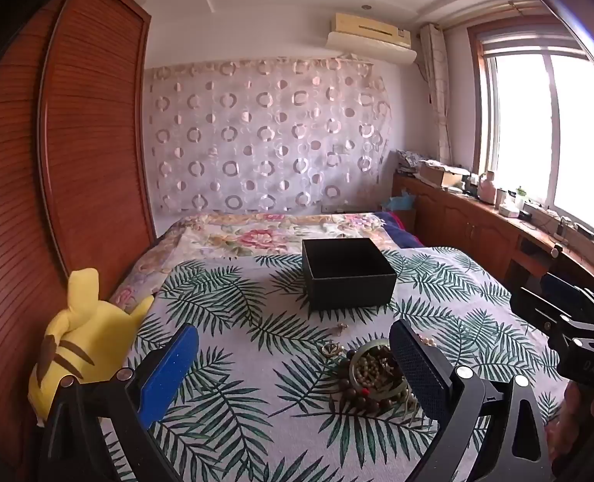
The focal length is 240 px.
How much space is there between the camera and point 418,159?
6.361 feet

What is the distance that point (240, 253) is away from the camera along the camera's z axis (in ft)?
3.533

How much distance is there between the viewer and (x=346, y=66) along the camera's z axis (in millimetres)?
1753

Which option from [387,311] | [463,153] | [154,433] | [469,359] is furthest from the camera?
[463,153]

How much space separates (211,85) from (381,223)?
6.054ft

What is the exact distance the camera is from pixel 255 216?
1530mm

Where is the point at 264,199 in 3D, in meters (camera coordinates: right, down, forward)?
(-0.307, -0.395, 2.199)

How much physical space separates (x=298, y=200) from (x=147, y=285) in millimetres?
1715

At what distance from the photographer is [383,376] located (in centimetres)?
21.9

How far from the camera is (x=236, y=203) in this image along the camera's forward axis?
2171 millimetres

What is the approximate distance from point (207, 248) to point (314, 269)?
0.836 m

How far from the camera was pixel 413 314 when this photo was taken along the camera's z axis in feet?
1.047

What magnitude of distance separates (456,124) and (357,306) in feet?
7.469

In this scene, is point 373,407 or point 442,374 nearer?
point 442,374

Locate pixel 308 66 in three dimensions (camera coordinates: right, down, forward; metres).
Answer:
(0.106, -1.599, 1.731)

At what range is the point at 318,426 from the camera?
0.176 meters

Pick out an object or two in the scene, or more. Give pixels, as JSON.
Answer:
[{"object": "yellow plush toy", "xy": [71, 341]}, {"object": "wooden wardrobe", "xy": [90, 148]}]

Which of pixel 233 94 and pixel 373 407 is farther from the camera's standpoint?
pixel 233 94
